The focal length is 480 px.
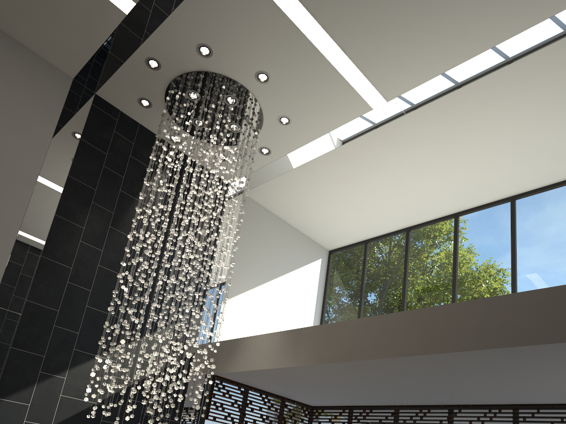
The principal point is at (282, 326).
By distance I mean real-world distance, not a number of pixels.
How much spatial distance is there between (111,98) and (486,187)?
5.39m

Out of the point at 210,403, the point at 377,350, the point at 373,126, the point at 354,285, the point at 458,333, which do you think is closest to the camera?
the point at 458,333

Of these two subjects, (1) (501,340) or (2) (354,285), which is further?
(2) (354,285)

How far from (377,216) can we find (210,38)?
3.95m

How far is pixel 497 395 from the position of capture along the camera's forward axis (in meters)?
5.73

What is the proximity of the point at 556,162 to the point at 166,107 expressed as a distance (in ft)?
17.1

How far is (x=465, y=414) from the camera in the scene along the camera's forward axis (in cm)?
654

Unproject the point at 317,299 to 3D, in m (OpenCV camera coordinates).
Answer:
(0.66, -0.51, 9.06)

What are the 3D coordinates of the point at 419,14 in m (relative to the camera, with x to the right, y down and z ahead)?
(1.33, -3.05, 4.66)

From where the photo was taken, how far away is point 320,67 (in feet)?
17.7

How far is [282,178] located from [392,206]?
184 centimetres

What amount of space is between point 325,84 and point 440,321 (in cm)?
315

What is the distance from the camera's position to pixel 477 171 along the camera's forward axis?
21.9ft

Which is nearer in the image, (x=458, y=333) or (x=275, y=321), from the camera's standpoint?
(x=458, y=333)

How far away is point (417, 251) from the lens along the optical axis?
8.01 meters

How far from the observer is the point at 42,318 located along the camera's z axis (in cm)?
547

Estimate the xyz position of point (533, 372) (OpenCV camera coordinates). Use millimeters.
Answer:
(2443, 450, 4656)

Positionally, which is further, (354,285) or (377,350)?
(354,285)

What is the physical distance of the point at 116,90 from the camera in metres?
6.18

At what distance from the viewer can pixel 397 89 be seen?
18.2 feet

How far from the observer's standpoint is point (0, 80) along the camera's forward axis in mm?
5466

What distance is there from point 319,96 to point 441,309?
122 inches

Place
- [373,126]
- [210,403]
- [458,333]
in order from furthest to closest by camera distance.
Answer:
[210,403], [373,126], [458,333]
